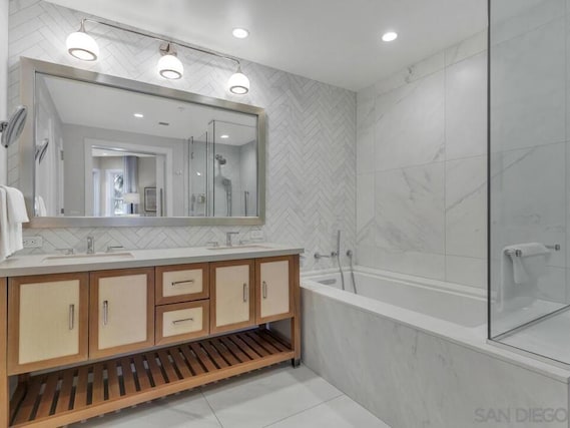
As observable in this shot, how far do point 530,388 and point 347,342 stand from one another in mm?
1004

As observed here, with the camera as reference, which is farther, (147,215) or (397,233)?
(397,233)

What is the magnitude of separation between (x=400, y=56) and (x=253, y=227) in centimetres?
198

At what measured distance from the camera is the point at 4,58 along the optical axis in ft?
6.24

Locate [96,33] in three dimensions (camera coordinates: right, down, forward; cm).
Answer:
(-129, -124, 220)

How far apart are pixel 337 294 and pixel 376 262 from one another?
1.17m

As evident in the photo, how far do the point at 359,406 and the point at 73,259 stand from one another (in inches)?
73.8

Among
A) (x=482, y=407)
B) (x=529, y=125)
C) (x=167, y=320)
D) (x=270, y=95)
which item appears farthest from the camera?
(x=270, y=95)

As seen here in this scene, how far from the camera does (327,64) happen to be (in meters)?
2.83

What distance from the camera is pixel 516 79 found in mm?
1487

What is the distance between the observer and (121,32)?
227cm

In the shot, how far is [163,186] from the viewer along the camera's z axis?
2418 mm

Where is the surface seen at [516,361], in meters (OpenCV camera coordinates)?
(0.89, 0.57, 1.17)

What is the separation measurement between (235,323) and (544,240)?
5.90ft

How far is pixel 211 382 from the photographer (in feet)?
6.91

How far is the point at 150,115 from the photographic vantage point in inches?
94.7

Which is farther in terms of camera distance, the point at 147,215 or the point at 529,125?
the point at 147,215

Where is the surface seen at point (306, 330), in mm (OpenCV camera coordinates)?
(162, 883, 2359)

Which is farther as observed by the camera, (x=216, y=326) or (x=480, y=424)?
(x=216, y=326)

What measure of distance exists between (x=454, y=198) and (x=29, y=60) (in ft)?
10.3

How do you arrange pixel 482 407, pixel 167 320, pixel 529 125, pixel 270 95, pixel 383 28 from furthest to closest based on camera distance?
1. pixel 270 95
2. pixel 383 28
3. pixel 167 320
4. pixel 529 125
5. pixel 482 407

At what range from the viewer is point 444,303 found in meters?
2.43

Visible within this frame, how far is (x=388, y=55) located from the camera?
8.79 ft
